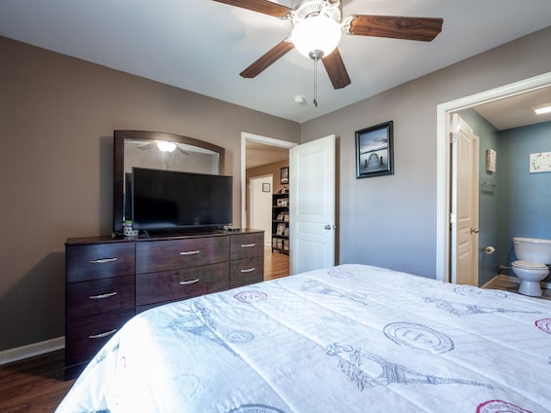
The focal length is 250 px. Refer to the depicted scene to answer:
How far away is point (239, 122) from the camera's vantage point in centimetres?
317

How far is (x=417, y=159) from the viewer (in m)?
2.41

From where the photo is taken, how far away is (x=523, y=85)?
1.77m

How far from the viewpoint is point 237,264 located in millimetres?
2484

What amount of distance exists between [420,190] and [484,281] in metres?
2.05

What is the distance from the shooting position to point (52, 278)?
214 centimetres

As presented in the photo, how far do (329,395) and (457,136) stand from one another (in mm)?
2621

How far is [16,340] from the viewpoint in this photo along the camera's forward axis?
79.9 inches

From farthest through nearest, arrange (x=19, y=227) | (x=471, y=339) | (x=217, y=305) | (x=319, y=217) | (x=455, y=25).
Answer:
(x=319, y=217) > (x=19, y=227) > (x=455, y=25) > (x=217, y=305) > (x=471, y=339)

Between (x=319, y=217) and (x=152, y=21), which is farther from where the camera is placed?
(x=319, y=217)

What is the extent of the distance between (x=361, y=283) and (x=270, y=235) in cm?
632

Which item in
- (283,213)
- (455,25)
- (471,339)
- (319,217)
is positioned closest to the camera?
(471,339)

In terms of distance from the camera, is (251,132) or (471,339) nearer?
(471,339)

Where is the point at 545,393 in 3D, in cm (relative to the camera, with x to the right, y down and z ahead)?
(59, 41, 50)

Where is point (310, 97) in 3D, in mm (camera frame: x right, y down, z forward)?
(420, -1270, 2885)

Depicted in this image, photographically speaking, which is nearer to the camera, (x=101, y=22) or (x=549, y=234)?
(x=101, y=22)

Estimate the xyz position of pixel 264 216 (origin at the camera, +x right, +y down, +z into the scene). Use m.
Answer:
(-0.30, 0.31, 7.61)

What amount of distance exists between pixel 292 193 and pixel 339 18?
8.04ft

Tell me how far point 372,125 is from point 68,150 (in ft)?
9.78

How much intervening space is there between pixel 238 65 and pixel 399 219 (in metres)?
2.19

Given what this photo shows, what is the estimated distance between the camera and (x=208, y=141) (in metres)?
2.93

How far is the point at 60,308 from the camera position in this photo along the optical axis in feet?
7.13

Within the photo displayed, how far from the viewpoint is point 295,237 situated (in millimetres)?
3571
